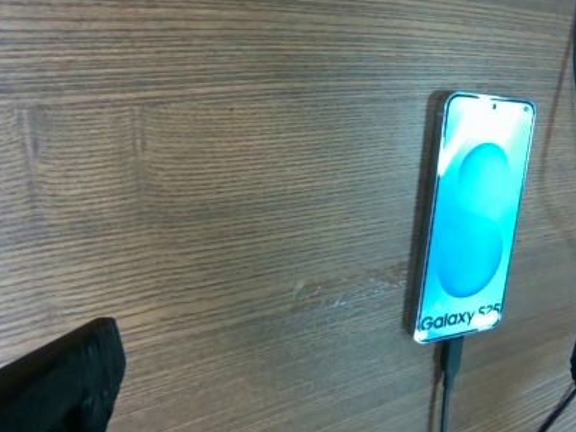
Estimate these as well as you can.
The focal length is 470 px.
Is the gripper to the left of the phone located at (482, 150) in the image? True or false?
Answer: True.
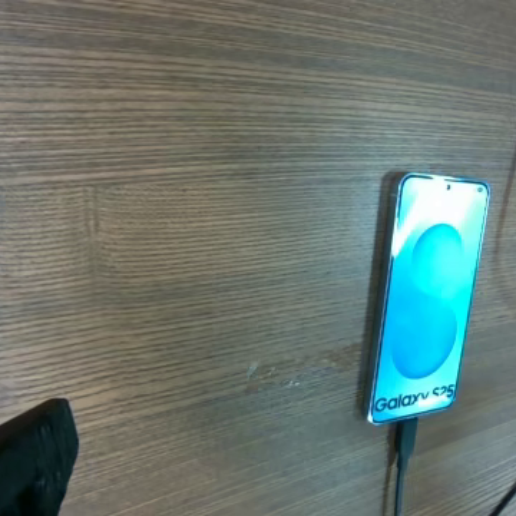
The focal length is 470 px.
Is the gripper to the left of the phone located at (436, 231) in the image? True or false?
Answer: True.
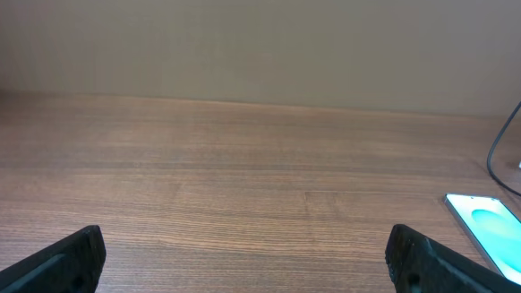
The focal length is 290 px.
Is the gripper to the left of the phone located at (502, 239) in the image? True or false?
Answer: True.
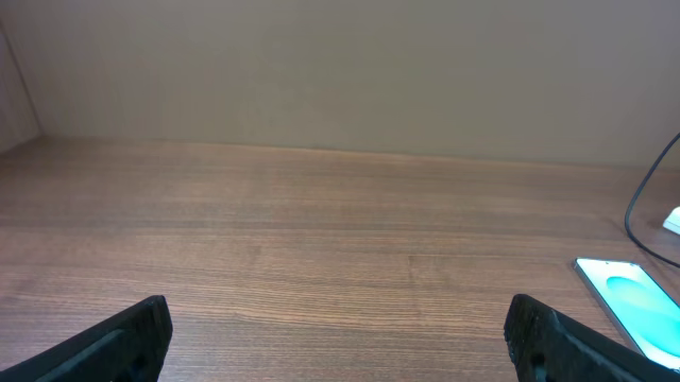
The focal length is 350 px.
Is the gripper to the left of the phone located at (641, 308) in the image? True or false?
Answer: True.
